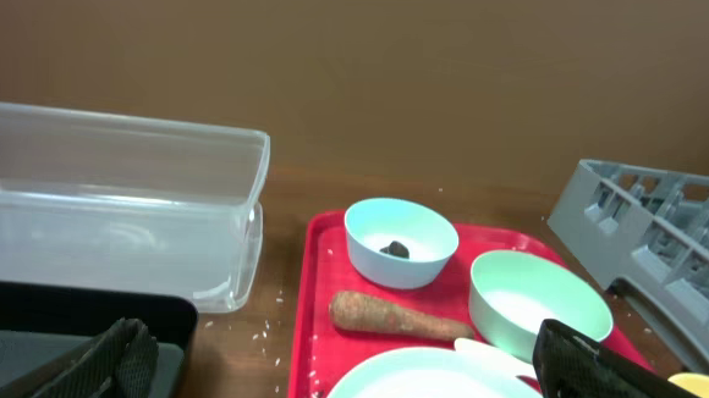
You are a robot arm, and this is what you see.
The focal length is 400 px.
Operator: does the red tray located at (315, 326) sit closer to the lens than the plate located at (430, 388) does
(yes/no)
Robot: no
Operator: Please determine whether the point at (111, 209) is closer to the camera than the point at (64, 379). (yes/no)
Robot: no
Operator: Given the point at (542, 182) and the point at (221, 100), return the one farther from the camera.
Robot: point at (542, 182)
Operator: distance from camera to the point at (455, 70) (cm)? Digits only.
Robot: 57.6
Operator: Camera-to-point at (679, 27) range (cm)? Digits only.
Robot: 57.4
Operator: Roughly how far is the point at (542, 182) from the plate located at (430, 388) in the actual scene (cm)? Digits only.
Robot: 49.3
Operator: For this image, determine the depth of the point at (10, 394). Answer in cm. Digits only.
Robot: 5.9
